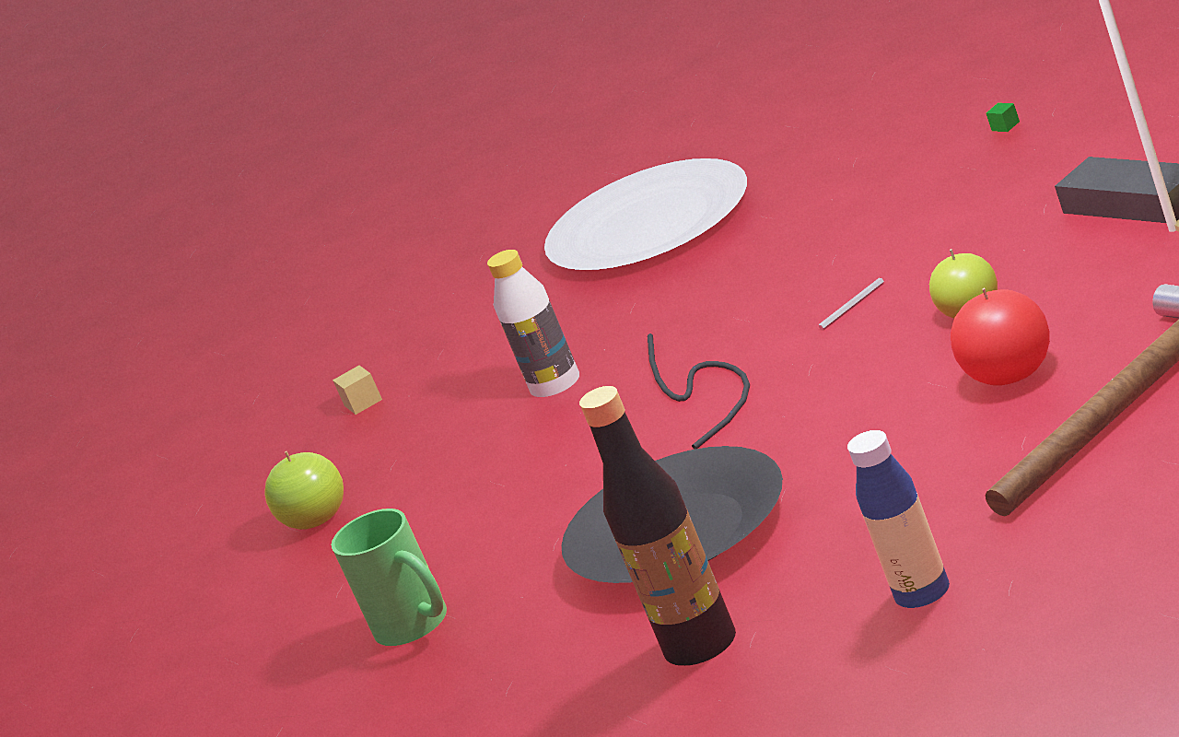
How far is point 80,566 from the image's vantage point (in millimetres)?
2832

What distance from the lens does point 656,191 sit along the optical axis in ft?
10.163

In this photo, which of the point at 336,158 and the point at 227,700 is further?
the point at 336,158

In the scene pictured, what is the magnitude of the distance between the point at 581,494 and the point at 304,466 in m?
0.271

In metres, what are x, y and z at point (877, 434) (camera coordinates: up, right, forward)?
(-0.049, 0.215, 2.219)

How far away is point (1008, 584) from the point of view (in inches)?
88.18

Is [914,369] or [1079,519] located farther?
[914,369]

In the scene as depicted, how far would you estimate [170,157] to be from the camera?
374.7 centimetres

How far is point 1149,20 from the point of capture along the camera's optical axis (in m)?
3.041

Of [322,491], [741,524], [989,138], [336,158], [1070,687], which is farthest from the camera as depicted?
[336,158]

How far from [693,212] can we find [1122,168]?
19.52 inches

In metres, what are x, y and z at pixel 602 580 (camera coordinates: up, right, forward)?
(-0.172, 0.011, 2.411)

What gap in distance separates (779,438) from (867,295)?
232 millimetres

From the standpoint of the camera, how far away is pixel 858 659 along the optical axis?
222.5cm

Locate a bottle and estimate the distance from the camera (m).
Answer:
(896,522), 2.222 m

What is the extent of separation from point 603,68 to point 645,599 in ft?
4.281

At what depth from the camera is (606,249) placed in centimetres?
302.1

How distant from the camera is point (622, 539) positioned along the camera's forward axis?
2.257 metres
